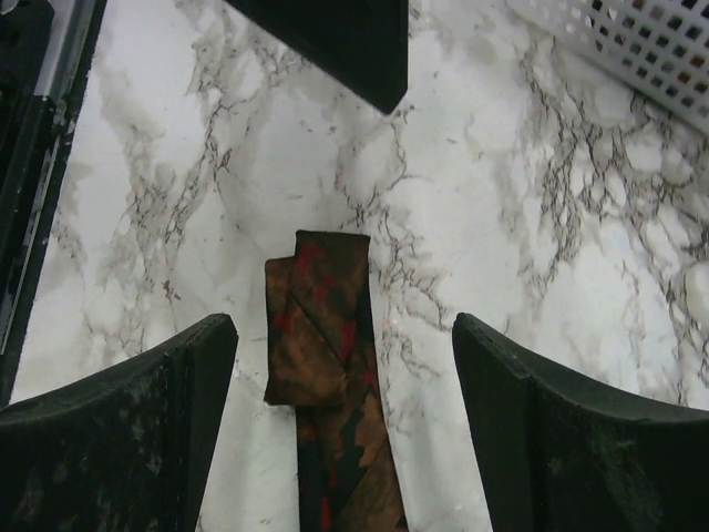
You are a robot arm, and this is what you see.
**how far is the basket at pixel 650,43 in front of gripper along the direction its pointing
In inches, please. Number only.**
6.6

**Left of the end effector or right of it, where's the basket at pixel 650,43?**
right

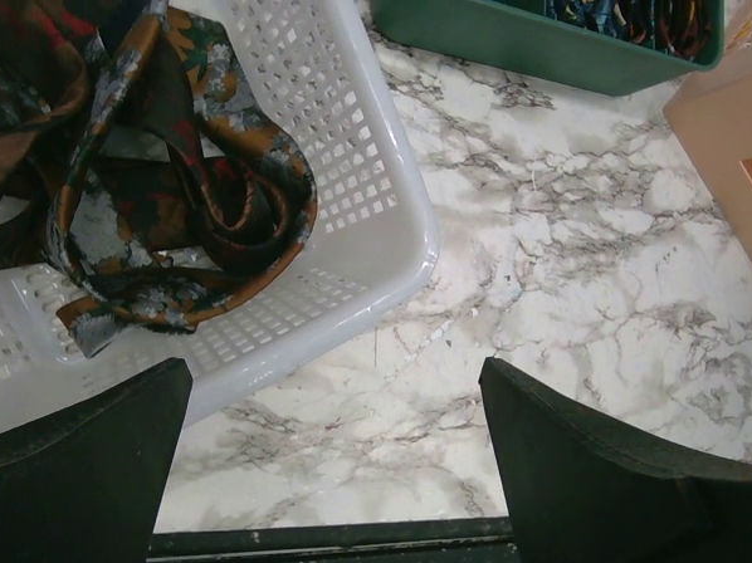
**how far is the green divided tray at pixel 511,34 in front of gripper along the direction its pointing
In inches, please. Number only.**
12.3

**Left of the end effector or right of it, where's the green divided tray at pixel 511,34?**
right

